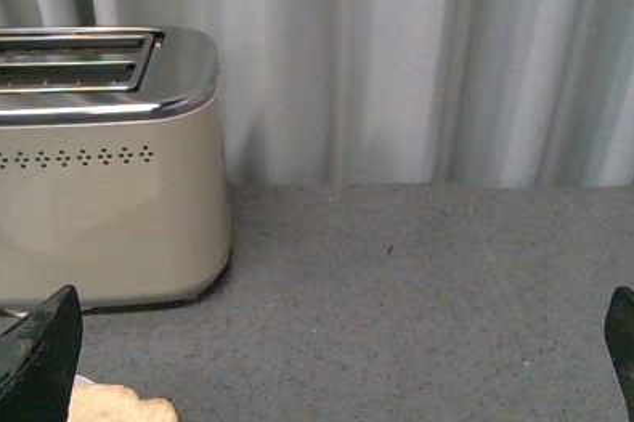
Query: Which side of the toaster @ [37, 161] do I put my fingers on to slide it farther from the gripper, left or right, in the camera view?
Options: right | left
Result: right
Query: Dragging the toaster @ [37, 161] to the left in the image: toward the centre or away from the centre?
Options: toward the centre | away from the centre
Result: away from the centre
